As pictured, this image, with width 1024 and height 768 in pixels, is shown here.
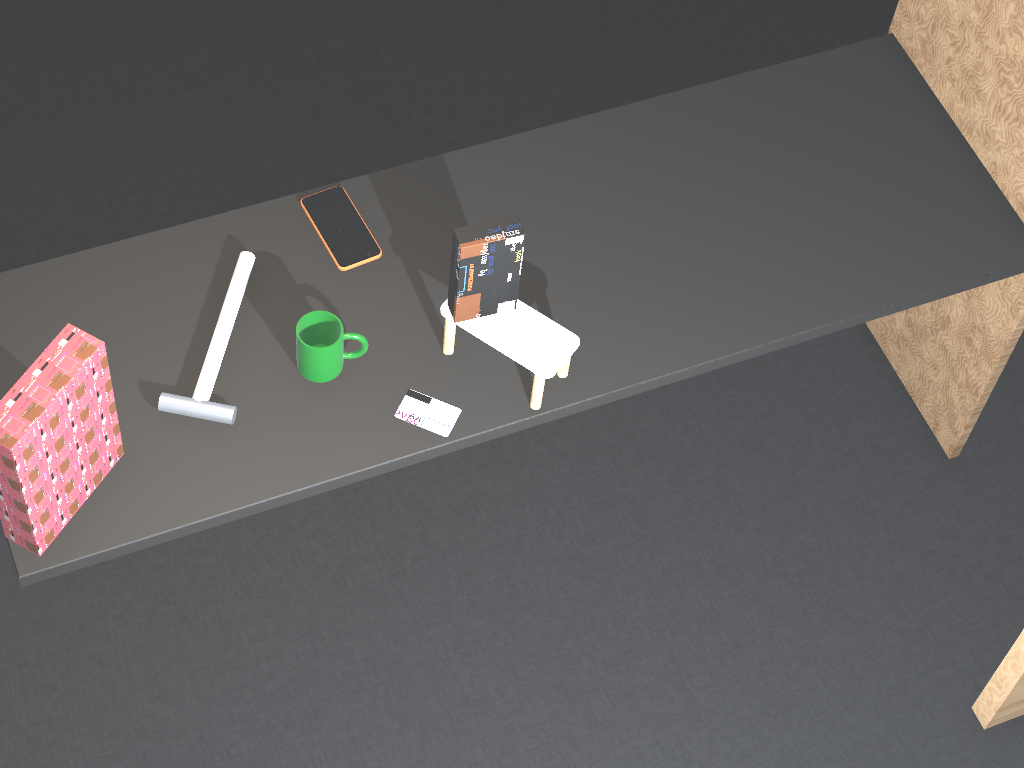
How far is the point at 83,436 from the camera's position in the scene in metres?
2.616

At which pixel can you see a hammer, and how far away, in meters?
[214,356], 2.845 meters

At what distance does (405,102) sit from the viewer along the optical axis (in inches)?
157.20

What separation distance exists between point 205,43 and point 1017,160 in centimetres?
176.8

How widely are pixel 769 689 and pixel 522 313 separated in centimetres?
89.8

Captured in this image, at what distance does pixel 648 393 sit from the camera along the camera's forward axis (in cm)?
363.7

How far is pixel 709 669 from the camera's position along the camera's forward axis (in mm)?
3330

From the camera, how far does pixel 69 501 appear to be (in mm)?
2674

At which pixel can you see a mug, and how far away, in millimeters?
(323, 346), 2896 millimeters

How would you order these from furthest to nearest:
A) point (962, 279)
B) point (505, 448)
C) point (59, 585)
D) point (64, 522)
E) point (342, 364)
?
point (505, 448), point (59, 585), point (962, 279), point (342, 364), point (64, 522)

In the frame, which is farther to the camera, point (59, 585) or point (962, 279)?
point (59, 585)

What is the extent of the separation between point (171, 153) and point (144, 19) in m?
0.374

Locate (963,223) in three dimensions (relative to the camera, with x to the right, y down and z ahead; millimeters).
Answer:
(732, -260, 3128)

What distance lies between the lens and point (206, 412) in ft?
9.167

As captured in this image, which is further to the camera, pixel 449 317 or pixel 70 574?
pixel 70 574

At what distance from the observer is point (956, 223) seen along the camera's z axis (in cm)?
312.7

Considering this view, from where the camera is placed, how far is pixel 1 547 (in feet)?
11.012

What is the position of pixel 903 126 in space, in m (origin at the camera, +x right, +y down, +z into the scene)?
(0.657, -0.432, 3.235)

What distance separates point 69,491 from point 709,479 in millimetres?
1315
